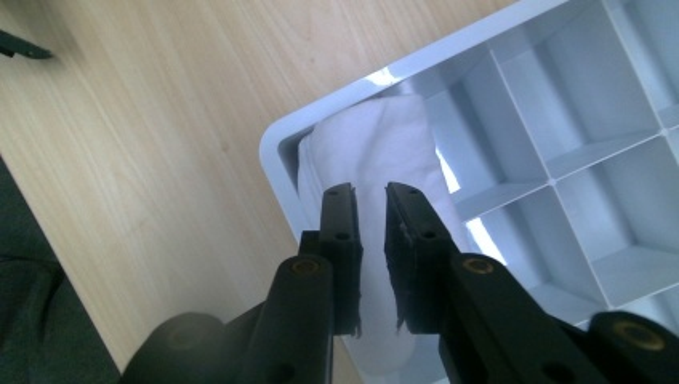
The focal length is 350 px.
| farther from viewpoint the spot at pixel (37, 368) vs the tray at (276, 172) | spot at pixel (37, 368) |
| extra camera distance the spot at pixel (40, 232) compared to the spot at pixel (508, 180) (centimeters) | 12.7 |
| d(the spot at pixel (511, 248), the tray at (276, 172)) (centimeters) | 16.8 |
| the spot at pixel (109, 64) distance to camera (centimeters) | 24.6 |
| camera depth of the spot at pixel (351, 79) (centimeters) | 23.6 |
